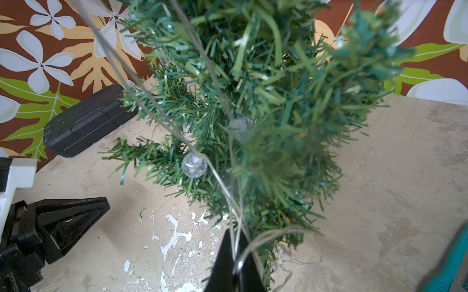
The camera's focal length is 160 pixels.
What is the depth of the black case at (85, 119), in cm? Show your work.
True size ≈ 13.1 cm
Endpoints: (76, 104), (98, 139)
Size in the image = √((98 - 76)² + (139 - 104)²) = 41 px
Depth = focal length · true size / size in the image = 160 · 13.1 / 41 = 51.1 cm
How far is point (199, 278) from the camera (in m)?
0.26
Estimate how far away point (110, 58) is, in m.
0.60
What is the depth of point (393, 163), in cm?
30.6
